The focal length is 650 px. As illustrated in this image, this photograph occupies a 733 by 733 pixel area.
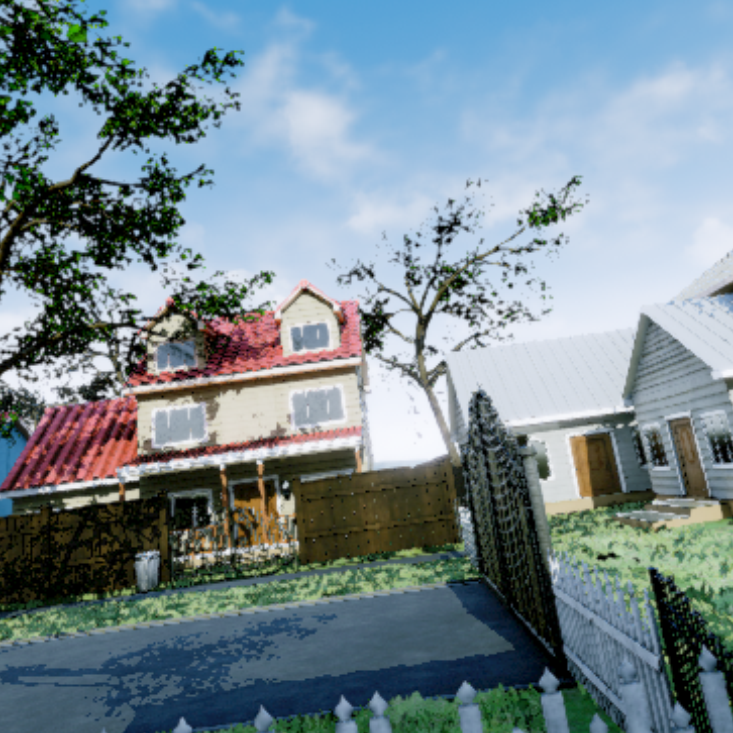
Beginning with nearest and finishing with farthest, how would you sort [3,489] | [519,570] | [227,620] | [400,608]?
[519,570]
[400,608]
[227,620]
[3,489]

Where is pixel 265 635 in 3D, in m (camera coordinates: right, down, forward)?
(-1.70, 4.48, 11.45)

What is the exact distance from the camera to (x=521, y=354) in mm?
26291

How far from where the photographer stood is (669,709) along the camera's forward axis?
4342 millimetres

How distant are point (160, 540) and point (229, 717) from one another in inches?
483

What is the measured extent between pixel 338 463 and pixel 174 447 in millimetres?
5860

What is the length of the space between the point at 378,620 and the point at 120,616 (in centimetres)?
685

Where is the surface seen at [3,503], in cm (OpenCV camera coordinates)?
(-1568, 579, 2880)

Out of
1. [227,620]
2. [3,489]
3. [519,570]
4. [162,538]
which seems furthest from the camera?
[3,489]

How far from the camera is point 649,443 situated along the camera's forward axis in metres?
20.6

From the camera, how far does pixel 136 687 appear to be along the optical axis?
9.29 metres

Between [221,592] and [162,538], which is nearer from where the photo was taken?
[221,592]

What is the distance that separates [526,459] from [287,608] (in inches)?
321

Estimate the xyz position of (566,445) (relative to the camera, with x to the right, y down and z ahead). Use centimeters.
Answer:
(710, 271, 2327)

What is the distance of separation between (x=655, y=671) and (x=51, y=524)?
1860cm

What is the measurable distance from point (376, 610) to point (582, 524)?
9153 millimetres

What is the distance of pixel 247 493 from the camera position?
2314 cm

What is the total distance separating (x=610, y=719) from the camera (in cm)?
588

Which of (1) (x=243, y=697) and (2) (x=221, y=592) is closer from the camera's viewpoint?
(1) (x=243, y=697)

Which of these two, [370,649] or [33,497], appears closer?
[370,649]

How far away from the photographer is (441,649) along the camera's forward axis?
9.06 meters

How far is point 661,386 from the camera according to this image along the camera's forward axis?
18.9 m

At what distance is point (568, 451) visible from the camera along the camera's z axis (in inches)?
915
